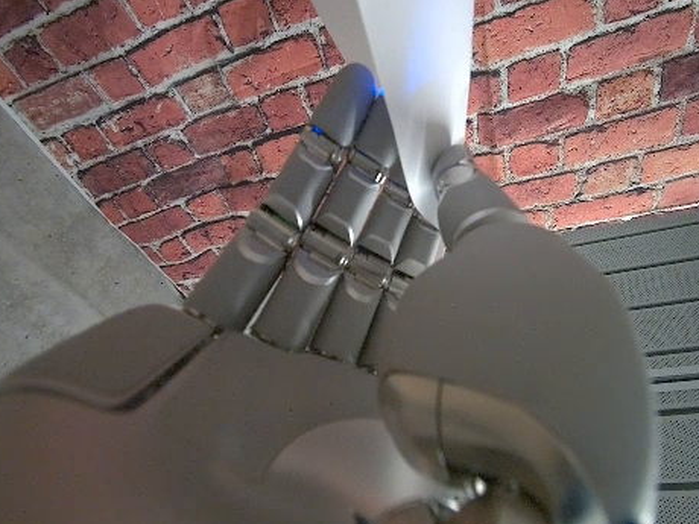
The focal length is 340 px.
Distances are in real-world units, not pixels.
line length pixel x=610, y=9 to pixel x=599, y=242 = 139.3 cm
measured depth of pixel x=599, y=242 = 157.5 cm
pixel x=11, y=145 z-depth = 72.2 cm
pixel x=113, y=58 depth estimate = 64.2 cm
pixel x=69, y=263 camera distance = 78.4 cm
